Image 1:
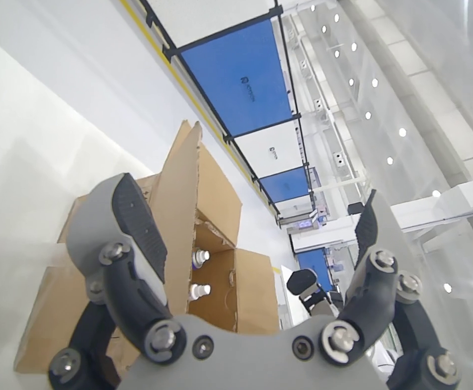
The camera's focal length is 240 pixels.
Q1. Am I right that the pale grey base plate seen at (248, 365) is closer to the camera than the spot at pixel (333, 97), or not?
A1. yep

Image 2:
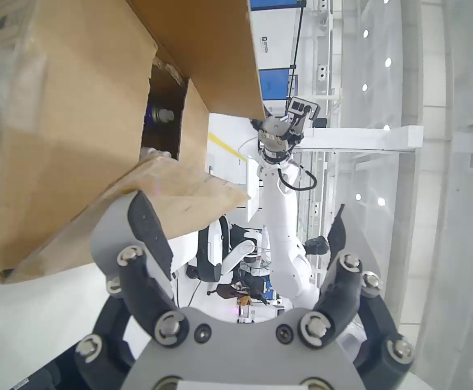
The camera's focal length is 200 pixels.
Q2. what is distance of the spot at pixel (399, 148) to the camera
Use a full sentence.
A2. The depth of the spot at pixel (399, 148) is 4.57 m.

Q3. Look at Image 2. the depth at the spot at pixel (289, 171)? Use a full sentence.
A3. The depth of the spot at pixel (289, 171) is 0.48 m.

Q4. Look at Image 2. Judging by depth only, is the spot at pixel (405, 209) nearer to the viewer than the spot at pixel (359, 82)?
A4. yep

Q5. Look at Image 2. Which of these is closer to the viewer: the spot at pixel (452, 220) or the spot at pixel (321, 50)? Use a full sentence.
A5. Of the spot at pixel (452, 220) and the spot at pixel (321, 50), the lower depth value goes to the spot at pixel (452, 220).

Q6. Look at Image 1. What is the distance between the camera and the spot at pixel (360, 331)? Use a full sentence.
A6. The spot at pixel (360, 331) is at a depth of 0.06 m.

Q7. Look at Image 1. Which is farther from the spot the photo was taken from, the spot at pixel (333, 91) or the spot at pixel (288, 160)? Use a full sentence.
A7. Between the spot at pixel (288, 160) and the spot at pixel (333, 91), the one that lies farther from the camera is the spot at pixel (333, 91).

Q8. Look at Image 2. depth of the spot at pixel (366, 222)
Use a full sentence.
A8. The spot at pixel (366, 222) appears at a camera distance of 6.27 m.

